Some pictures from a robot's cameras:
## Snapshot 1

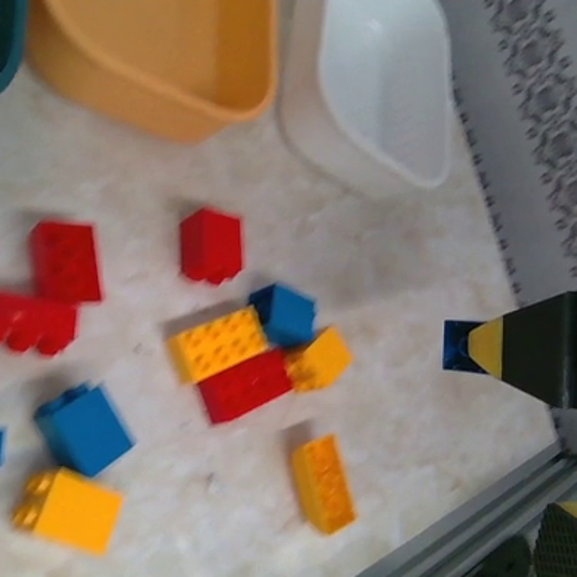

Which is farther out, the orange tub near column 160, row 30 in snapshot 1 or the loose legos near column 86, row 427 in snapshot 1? orange tub
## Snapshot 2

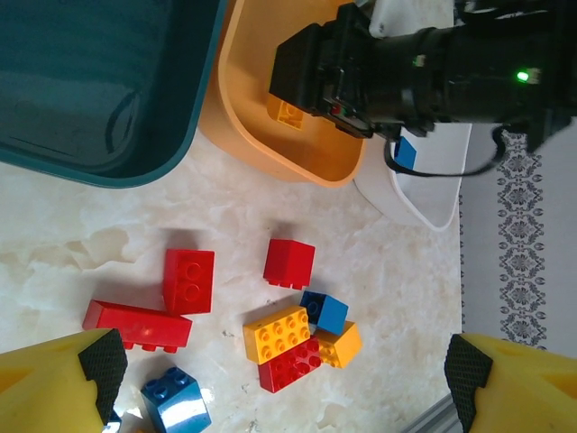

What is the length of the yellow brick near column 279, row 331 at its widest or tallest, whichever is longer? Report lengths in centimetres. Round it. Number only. 6
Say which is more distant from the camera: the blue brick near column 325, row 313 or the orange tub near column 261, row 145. blue brick
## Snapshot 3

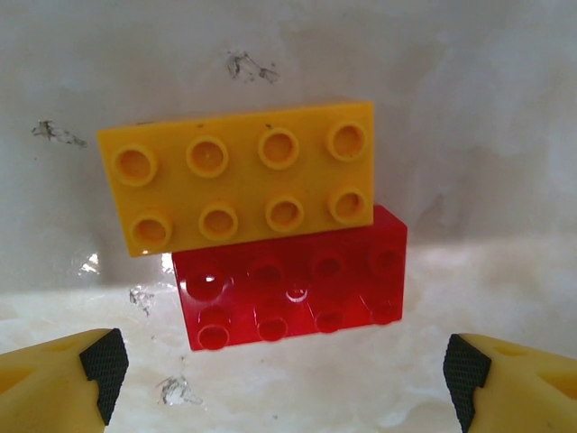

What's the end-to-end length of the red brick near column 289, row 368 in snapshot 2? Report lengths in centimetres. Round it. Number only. 7
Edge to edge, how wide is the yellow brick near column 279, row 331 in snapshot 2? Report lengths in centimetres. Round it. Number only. 4
